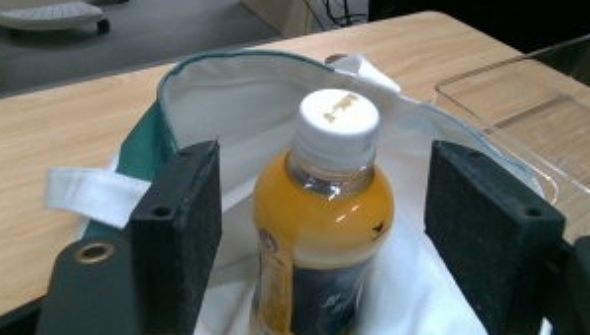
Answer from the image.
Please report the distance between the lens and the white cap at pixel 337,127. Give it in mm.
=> 147
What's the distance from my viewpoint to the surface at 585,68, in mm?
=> 483
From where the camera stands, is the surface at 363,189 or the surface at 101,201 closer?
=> surface at 363,189
